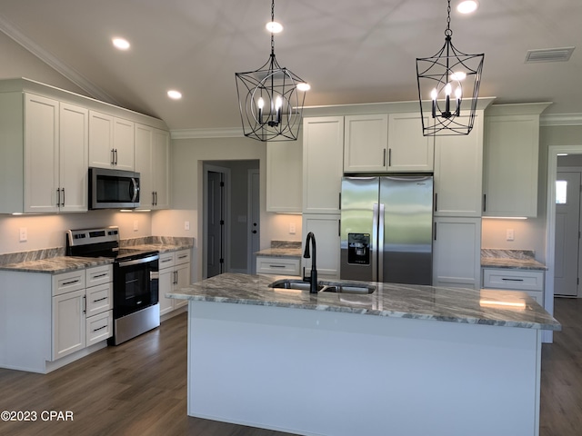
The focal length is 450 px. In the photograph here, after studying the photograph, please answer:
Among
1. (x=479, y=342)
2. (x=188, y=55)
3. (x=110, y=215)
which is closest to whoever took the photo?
(x=479, y=342)

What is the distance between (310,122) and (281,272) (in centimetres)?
166

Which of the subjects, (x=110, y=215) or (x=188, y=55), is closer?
(x=188, y=55)

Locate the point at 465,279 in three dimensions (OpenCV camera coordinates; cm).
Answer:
(169, 59, 431)

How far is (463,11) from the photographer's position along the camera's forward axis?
10.5ft

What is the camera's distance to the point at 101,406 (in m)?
3.13

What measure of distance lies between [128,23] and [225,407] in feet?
10.4

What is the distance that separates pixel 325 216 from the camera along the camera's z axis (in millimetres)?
4652

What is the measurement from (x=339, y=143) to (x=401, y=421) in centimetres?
281

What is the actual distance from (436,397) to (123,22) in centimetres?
372

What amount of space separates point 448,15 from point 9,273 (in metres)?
4.03

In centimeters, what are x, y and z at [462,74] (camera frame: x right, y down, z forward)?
(142, -120, 369)

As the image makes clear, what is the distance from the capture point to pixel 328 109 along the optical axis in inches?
180

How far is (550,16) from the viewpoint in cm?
324

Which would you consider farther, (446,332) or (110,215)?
(110,215)

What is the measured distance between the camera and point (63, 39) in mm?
4152

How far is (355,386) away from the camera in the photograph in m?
2.62

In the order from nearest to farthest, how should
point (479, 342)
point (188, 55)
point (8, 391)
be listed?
point (479, 342), point (8, 391), point (188, 55)

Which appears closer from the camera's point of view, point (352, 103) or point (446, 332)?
point (446, 332)

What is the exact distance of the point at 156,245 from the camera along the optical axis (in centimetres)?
566

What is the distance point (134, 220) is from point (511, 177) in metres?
4.38

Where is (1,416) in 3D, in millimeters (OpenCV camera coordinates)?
(-1933, 1326, 2971)

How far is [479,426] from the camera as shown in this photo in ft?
7.97
